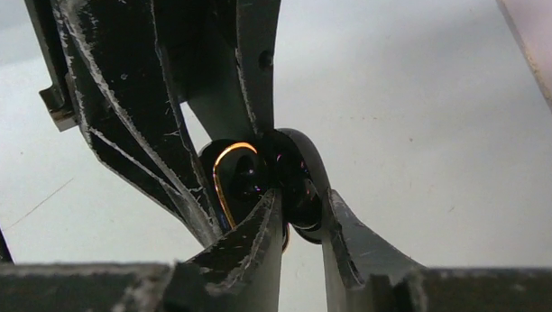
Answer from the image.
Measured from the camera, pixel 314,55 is 49.0 cm away.
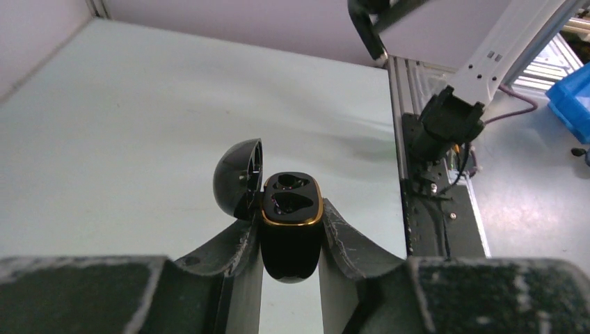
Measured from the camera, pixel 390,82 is 69.1 cm away.
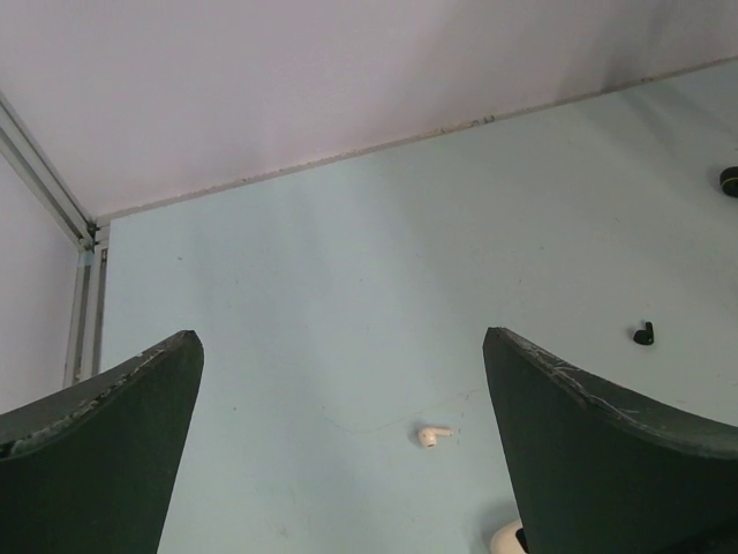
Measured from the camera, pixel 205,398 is 50.1 cm away.
